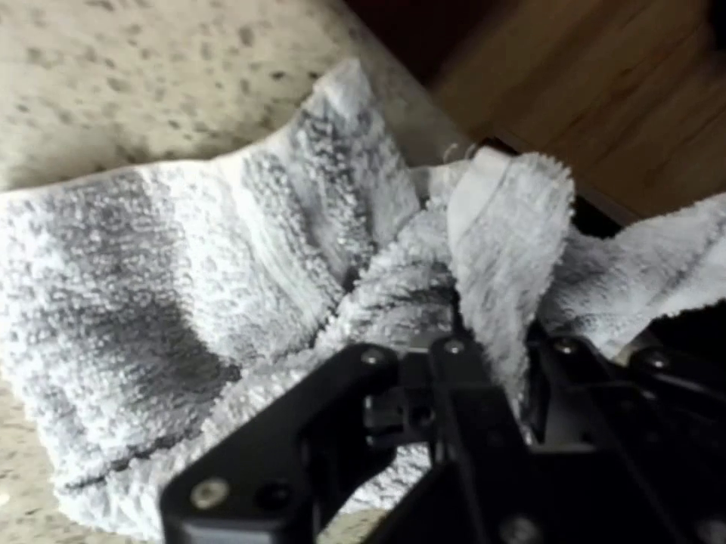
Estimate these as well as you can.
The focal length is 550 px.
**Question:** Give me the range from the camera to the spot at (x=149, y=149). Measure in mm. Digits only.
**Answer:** 155

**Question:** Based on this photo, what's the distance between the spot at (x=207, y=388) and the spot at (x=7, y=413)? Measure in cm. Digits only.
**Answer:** 7.4

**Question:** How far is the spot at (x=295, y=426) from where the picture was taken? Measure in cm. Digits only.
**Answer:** 10.0

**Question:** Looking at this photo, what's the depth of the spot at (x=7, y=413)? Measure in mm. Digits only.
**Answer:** 186

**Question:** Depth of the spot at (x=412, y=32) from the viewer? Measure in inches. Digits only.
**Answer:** 35.0

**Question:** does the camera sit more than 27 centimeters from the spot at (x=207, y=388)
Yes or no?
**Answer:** no

